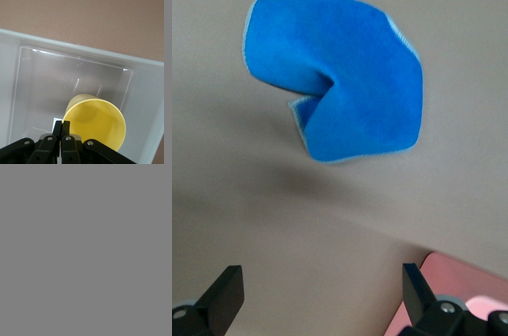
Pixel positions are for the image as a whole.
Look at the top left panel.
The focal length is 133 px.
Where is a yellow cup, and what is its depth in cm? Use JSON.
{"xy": [96, 120], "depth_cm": 22.5}
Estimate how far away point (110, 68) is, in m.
0.238
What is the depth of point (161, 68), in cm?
14.7
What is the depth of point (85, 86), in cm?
24.9
